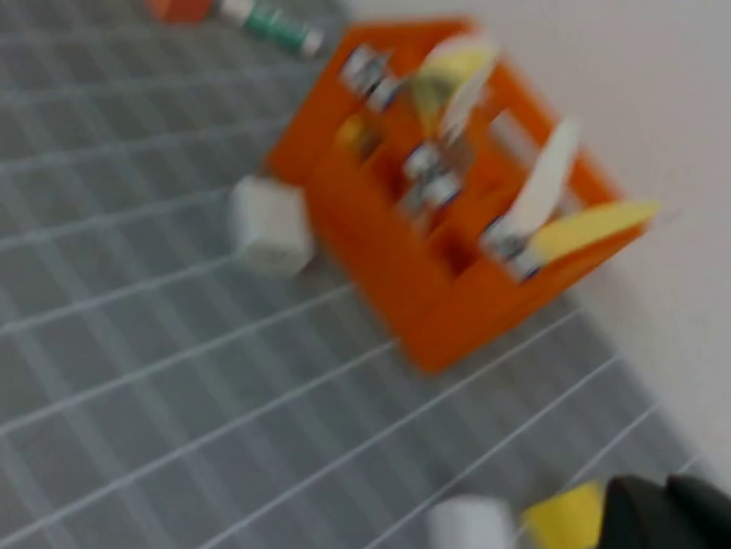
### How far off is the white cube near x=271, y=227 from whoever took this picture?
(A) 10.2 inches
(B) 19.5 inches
B

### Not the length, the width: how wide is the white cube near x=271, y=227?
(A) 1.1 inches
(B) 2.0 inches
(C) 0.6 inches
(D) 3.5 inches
B

